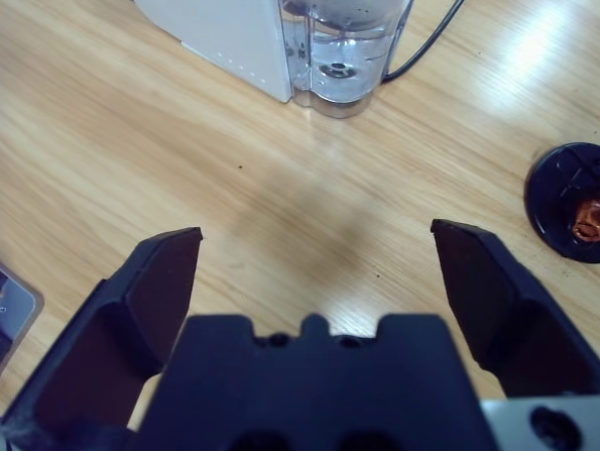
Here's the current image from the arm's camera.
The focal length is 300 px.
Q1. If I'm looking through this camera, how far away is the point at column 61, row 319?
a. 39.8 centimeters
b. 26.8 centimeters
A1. b.

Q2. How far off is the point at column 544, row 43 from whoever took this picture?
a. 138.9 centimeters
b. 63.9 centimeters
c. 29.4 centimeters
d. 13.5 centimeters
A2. c.

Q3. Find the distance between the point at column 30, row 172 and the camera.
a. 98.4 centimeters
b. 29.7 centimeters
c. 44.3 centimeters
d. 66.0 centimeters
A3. b.

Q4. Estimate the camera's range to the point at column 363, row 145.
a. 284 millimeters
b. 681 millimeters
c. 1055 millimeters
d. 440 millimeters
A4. a.

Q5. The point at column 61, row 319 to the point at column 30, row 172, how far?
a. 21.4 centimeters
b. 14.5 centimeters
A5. b.

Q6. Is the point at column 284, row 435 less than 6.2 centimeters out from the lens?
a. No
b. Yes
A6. b.

